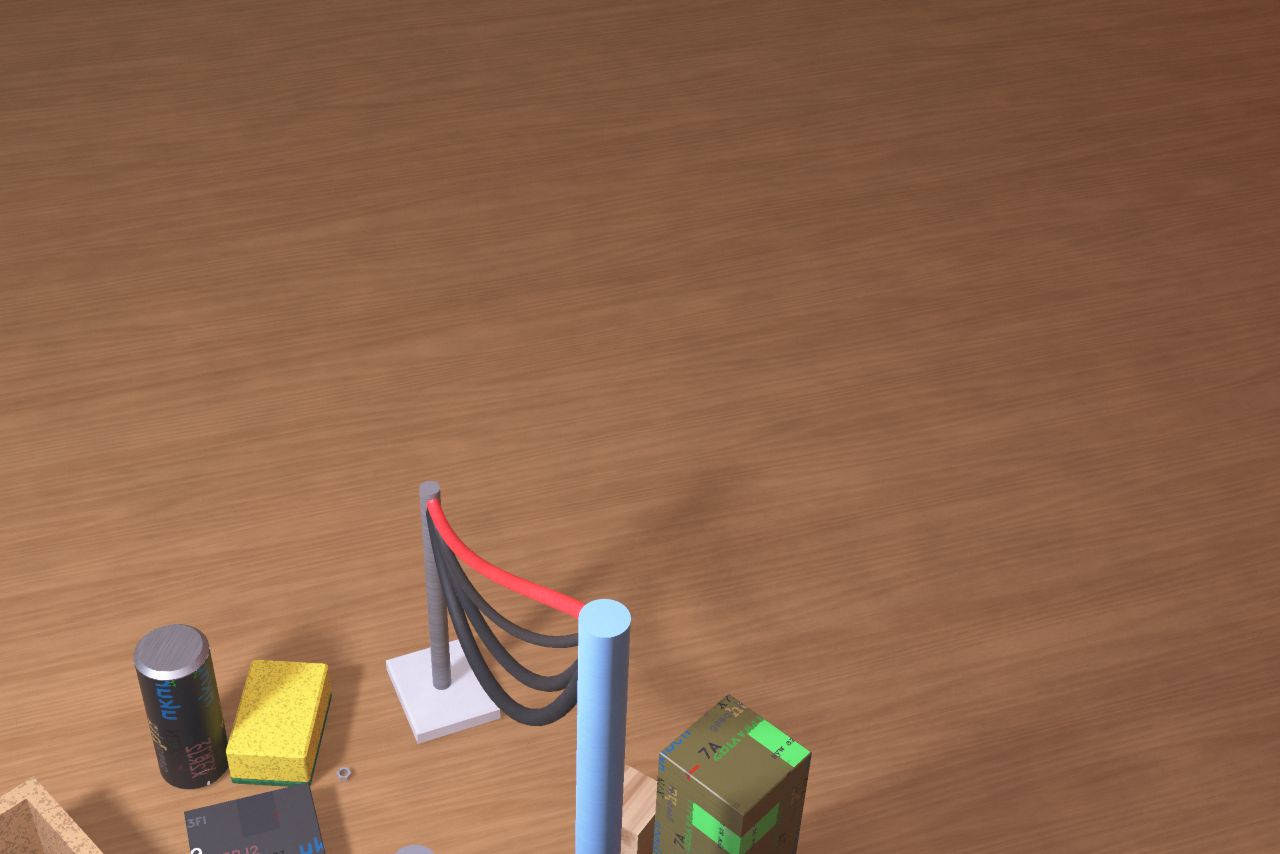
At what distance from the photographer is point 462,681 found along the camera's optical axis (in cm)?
138.2

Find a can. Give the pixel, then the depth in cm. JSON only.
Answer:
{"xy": [182, 705], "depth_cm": 124.6}

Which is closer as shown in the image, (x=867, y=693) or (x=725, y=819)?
(x=725, y=819)

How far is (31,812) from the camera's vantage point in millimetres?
1221

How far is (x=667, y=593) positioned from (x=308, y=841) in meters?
0.38

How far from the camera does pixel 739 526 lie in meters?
1.55

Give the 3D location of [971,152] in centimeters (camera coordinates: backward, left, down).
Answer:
(-203.0, -38.7, -32.1)

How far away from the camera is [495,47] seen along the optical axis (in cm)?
218.0

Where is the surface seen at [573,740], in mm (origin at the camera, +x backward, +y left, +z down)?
(-1361, 52, 245)

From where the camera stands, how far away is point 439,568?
125.7 centimetres

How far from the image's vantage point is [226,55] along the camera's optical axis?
2143 mm

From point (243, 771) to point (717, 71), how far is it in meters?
1.17

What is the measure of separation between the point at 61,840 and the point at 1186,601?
3.045 feet

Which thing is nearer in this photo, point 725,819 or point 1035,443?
point 725,819

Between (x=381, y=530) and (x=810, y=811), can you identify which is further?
(x=381, y=530)

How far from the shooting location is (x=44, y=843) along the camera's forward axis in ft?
4.06

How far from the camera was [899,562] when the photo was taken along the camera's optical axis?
152.0cm

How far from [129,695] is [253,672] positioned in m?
0.11
